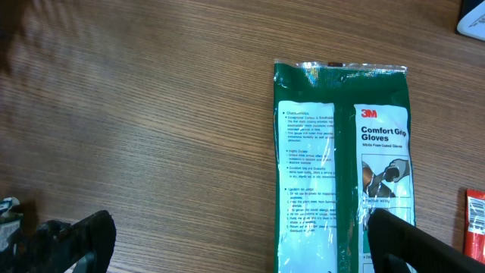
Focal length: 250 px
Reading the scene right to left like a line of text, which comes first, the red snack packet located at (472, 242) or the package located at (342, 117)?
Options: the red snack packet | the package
the red snack packet
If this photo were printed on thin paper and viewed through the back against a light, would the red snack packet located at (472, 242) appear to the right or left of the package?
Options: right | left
left
